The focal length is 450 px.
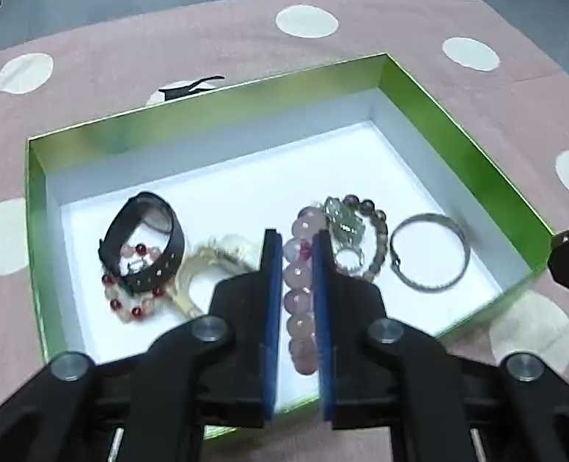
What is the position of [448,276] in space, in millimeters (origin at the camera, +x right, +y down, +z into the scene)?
(113, 36, 301)

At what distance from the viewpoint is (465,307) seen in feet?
0.95

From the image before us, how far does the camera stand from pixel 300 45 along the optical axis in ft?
1.48

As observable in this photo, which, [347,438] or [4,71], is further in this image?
[4,71]

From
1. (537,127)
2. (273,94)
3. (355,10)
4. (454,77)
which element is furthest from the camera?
(355,10)

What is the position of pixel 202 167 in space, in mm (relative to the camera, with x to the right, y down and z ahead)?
(-63, -48, 343)

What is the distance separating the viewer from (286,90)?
315 millimetres

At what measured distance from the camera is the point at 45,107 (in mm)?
375

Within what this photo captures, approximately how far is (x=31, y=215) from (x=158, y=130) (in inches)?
4.33

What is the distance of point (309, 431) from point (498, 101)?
1.195 ft

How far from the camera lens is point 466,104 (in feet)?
1.34

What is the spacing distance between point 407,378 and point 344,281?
1.27 inches

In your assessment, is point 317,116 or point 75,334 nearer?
point 75,334

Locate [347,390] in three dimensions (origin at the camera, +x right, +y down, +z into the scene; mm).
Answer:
(11, 29, 76)

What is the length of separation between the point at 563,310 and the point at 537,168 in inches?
5.68

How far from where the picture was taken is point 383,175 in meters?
0.35

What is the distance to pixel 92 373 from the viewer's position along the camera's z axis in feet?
0.24

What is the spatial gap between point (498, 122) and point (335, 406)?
0.40 meters

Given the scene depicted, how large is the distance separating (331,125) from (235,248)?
0.16 metres

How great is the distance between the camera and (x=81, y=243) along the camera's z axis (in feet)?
0.98

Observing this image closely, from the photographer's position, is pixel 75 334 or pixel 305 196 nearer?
pixel 75 334

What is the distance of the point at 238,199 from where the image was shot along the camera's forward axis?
1.086ft

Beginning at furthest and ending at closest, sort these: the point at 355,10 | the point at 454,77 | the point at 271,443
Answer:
the point at 355,10, the point at 454,77, the point at 271,443
